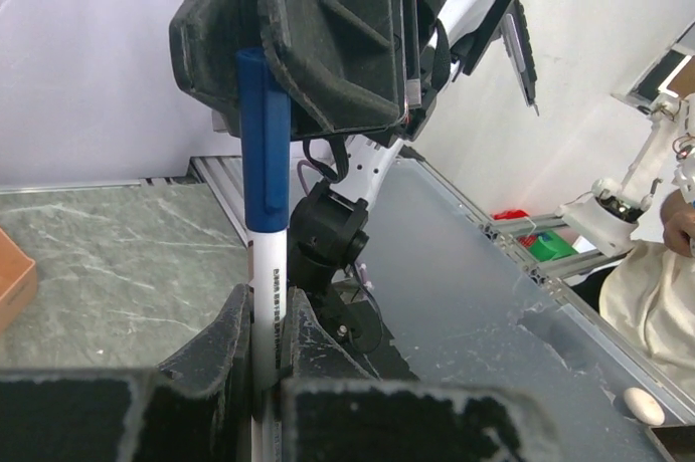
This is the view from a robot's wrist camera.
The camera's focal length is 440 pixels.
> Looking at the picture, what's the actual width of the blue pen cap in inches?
0.4 in
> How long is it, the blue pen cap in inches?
1.6 in
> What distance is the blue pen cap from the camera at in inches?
3.6 in
